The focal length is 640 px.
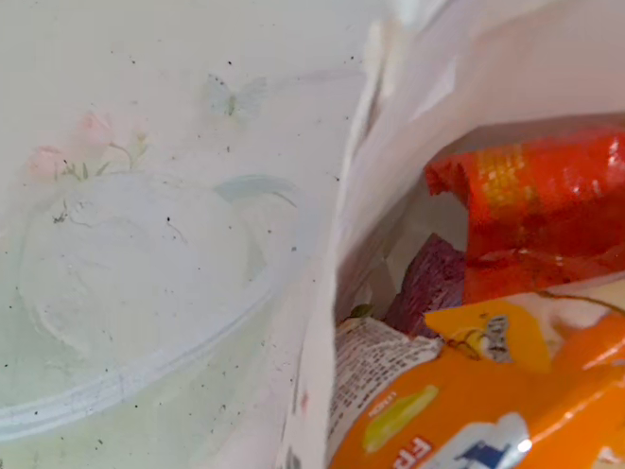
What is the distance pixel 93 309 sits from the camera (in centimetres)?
38.9

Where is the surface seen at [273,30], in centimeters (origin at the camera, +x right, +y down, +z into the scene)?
(-2.7, -12.5, 46.3)

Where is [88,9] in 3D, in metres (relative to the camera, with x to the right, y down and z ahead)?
(-0.159, -0.144, 0.485)

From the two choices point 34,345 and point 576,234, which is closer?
point 576,234

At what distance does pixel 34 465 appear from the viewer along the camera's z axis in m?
0.352

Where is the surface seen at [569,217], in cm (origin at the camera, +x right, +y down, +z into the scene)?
(6.7, -0.3, 17.1)

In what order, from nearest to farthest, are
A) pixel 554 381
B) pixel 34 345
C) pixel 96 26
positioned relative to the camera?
1. pixel 554 381
2. pixel 34 345
3. pixel 96 26

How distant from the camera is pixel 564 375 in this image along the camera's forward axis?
0.110 m

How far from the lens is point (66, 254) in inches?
15.99

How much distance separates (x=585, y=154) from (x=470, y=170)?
30 mm

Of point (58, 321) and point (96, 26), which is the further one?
point (96, 26)

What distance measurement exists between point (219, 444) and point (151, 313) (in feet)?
0.287

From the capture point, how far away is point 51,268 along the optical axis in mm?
404

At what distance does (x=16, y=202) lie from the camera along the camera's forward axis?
42.6 cm

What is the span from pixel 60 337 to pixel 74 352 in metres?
0.013

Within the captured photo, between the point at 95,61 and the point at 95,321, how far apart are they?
0.178 m

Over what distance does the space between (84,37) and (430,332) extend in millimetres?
404

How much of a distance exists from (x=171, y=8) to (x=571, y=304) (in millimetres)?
412

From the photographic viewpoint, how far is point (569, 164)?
0.560 ft

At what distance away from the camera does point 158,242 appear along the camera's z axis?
1.325 feet

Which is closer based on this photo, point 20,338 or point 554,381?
point 554,381

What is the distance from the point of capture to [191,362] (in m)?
0.368

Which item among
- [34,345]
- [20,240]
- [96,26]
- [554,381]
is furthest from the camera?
[96,26]
